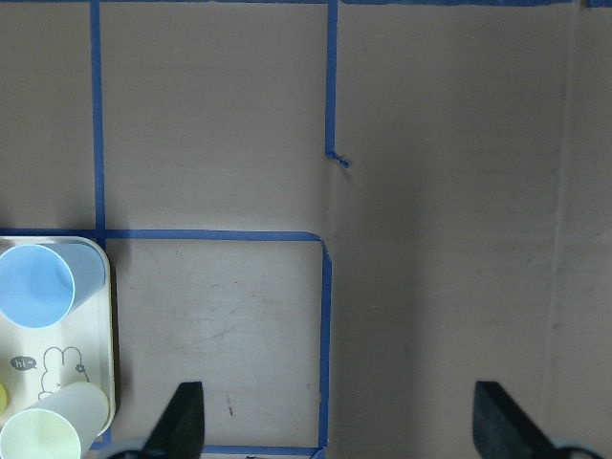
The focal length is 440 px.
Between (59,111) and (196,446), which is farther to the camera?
(59,111)

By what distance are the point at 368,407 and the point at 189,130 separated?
1.158 ft

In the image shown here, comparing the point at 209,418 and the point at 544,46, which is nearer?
the point at 544,46

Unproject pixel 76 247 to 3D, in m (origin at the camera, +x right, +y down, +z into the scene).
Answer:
(-0.231, 0.016, 0.442)

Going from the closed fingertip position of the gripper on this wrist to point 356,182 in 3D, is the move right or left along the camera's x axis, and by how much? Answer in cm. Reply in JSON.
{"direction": "right", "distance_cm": 3.7}

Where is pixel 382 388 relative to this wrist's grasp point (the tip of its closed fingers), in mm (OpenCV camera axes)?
(69, 114, 322)

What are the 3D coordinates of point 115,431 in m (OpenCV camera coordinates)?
(-0.216, 0.224, 0.494)

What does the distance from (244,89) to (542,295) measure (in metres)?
0.380

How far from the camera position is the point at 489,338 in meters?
0.475

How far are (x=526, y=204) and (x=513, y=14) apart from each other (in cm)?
19.1

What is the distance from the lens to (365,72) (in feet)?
1.475

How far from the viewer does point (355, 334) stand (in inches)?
18.78

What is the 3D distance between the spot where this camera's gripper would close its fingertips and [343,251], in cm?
31.1

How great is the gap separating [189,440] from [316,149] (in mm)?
363

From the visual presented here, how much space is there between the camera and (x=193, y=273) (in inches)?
18.63

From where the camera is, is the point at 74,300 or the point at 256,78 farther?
the point at 256,78

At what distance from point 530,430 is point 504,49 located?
16.93 inches

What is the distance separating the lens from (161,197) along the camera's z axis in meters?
0.466

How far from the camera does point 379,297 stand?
47.3cm

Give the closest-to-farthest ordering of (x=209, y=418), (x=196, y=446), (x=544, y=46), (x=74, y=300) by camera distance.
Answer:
1. (x=196, y=446)
2. (x=74, y=300)
3. (x=544, y=46)
4. (x=209, y=418)

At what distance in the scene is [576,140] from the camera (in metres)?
0.454

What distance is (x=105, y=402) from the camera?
0.475m

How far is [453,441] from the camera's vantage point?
1.600ft

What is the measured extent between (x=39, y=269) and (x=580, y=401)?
0.589m

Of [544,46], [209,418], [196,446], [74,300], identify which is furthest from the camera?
[209,418]

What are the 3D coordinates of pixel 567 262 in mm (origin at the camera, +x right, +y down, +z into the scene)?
(273, 33, 466)

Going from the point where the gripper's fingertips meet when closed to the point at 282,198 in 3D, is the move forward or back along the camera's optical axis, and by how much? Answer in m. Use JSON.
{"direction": "forward", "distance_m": 0.303}
